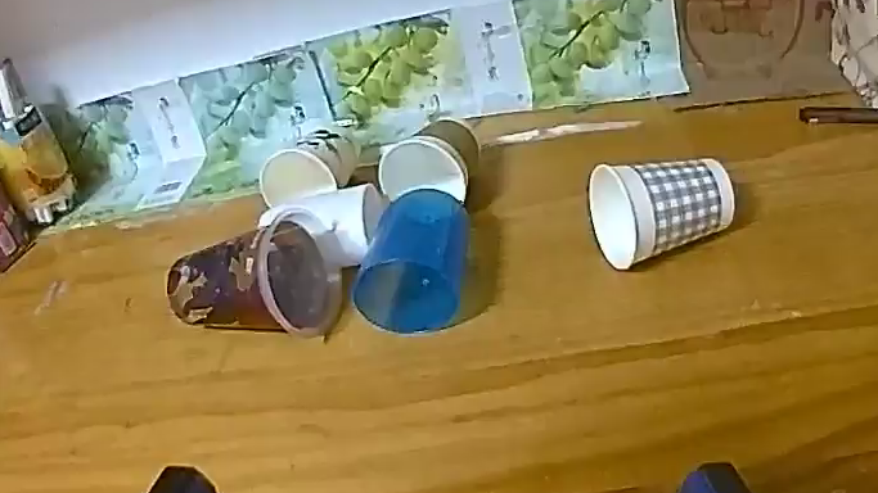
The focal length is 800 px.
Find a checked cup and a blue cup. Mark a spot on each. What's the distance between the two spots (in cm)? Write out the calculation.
Checked cup: pixel (662, 211), depth ≈ 50.8 cm
Blue cup: pixel (415, 265), depth ≈ 52.5 cm
Difference in the image plane ≈ 16.6 cm
Depth difference = 52.5 − 50.8 = 1.7 cm
Straight-line distance = √(difference in the image plane² + depth difference²) = √(16.6² + 1.7²) = 16.7 cm
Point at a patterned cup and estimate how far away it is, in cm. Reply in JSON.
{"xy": [251, 290], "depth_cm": 52.3}
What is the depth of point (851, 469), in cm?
37.1
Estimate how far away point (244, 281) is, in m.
0.53
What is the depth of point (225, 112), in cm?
83.3
